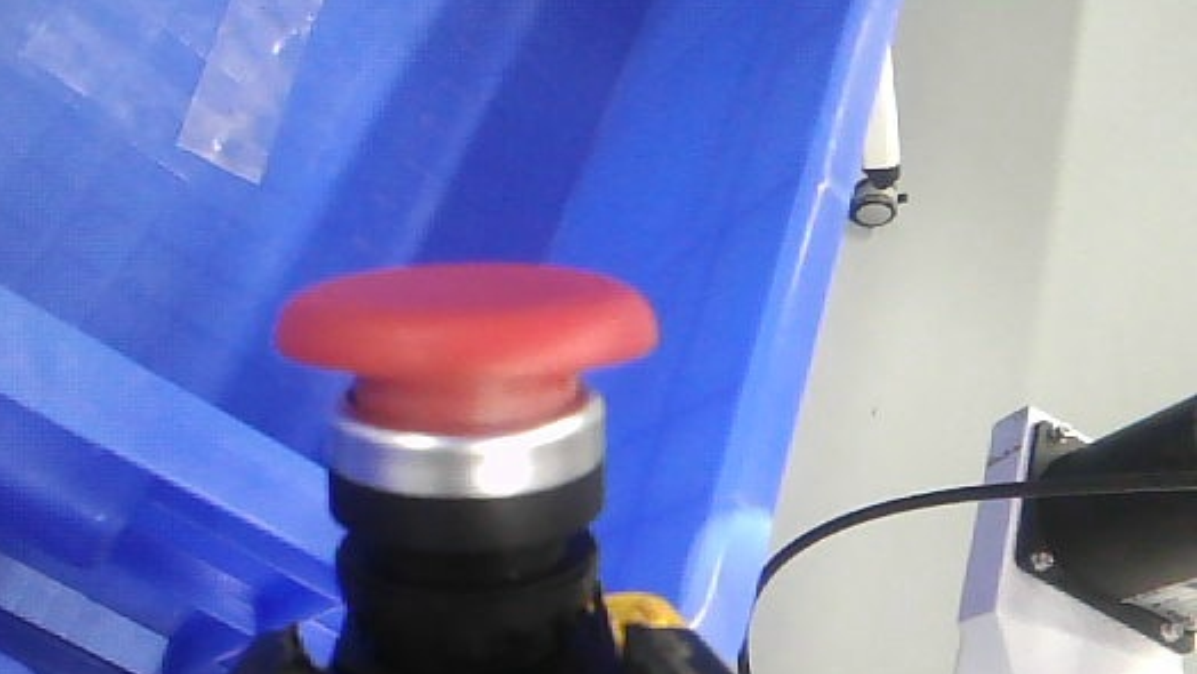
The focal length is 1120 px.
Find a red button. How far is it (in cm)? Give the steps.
Location: (458, 348)
Edge pixels: (279, 348), (652, 348)
Apparent span = 652 − 279 = 373 px
Real span ≈ 3.5 cm
Depth = focal length × real span / apparent span = 1120 × 3.5 / 373 = 10.5 cm
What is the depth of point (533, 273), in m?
0.116
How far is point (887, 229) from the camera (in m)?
1.730
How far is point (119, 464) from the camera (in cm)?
17.8
